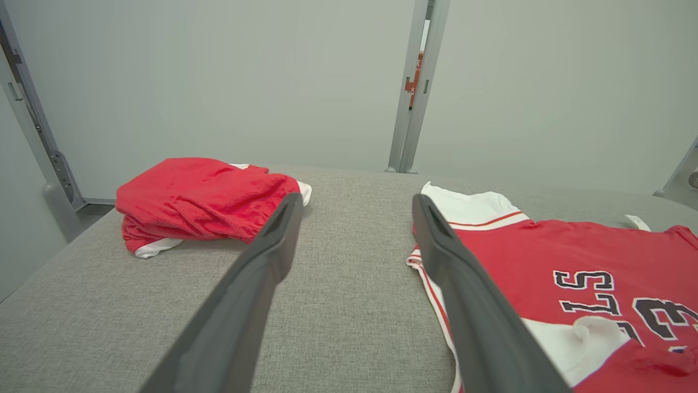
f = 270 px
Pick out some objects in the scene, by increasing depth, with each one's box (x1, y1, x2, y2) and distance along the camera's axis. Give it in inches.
- red sports jersey: [407, 183, 698, 392], 9.7 in
- folded red cloth: [116, 158, 310, 258], 10.8 in

